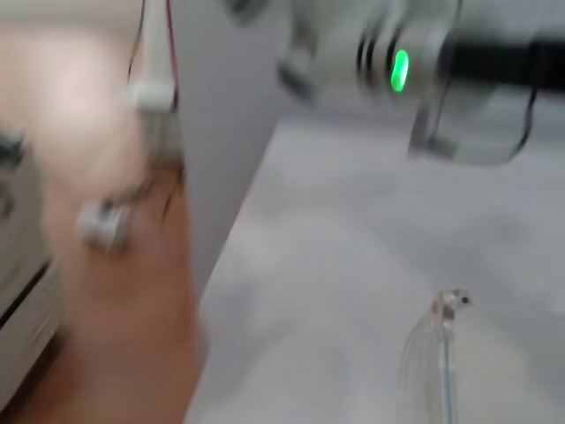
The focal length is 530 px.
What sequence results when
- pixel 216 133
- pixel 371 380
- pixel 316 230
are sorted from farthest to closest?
1. pixel 216 133
2. pixel 316 230
3. pixel 371 380

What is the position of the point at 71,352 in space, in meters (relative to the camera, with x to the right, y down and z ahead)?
(-0.488, 0.310, 1.212)

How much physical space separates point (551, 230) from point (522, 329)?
15.5 cm

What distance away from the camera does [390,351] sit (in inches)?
15.65

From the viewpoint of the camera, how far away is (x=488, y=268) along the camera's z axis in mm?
485

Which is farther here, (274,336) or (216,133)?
(216,133)

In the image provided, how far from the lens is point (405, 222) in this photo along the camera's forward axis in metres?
0.535

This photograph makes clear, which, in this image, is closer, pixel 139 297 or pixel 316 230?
pixel 316 230

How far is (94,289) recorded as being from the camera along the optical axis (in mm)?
1380

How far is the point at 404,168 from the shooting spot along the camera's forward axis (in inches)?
24.37

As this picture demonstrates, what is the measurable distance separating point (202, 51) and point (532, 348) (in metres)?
0.568

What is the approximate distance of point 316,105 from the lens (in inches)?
28.81

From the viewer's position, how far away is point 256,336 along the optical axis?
401mm

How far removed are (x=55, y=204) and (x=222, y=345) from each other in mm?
1426

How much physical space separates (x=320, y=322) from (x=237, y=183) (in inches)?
18.76

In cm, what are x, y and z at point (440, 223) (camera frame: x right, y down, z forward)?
(15.2, 1.0, 53.7)

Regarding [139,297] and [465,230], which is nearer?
[465,230]

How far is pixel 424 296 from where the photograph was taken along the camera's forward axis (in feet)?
1.479

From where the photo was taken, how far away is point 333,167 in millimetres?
613

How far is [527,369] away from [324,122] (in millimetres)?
410

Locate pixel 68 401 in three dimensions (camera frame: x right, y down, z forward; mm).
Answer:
(-450, 384, 1105)

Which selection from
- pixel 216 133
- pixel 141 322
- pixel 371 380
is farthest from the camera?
pixel 141 322

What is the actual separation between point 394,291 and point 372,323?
4.5 cm
